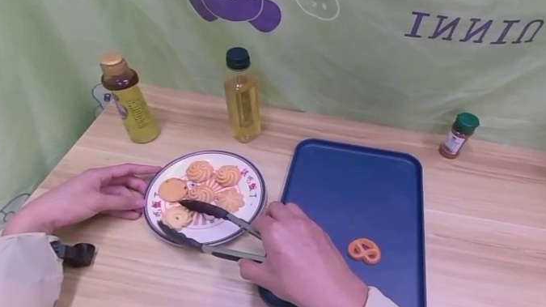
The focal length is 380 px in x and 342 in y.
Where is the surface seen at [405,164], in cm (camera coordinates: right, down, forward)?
(22.9, 2.1, 63.4)

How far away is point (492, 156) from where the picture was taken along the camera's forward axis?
0.643 meters

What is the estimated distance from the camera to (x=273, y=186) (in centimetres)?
62.0

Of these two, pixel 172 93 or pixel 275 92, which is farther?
pixel 172 93

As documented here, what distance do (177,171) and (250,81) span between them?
196 mm

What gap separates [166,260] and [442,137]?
1.712 ft

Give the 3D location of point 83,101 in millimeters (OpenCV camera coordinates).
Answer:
(-357, -111, 754)

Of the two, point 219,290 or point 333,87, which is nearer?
point 219,290

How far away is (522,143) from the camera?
0.647 meters

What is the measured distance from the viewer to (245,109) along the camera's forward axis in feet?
2.038

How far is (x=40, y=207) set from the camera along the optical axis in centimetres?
50.8

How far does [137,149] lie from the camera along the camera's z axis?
2.279ft

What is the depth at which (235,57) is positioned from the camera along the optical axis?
52.4 cm

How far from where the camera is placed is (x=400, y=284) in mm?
518

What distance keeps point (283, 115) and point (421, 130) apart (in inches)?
10.60

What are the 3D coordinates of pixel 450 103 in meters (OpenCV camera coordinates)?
(0.304, -0.093, 0.611)

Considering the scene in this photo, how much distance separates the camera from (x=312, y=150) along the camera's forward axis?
64.7cm

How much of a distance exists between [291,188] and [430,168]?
0.246 metres

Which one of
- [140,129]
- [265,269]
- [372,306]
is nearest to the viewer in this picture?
[372,306]

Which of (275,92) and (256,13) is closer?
(256,13)

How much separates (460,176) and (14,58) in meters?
0.711

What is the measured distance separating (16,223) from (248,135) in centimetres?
33.6

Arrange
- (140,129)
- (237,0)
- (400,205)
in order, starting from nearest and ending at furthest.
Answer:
(237,0), (400,205), (140,129)
